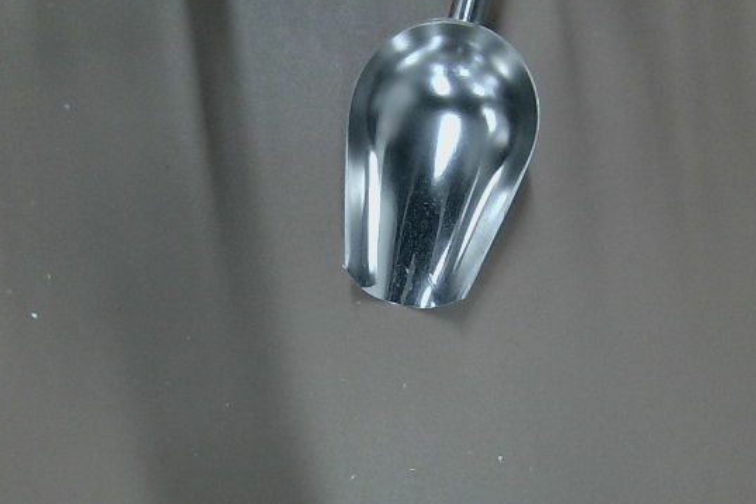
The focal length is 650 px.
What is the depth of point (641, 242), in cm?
36.8
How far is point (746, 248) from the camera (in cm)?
36.9
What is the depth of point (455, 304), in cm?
36.8
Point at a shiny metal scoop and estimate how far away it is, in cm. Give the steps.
Pixel: (442, 130)
Edges: (430, 307), (450, 19)
Span in the image = sqrt((450 - 430)**2 + (307 - 19)**2) = 289 px
Real span ~ 14.8 cm
Depth = focal length * real span / span in the image = 650 * 14.8 / 289 = 33.3 cm
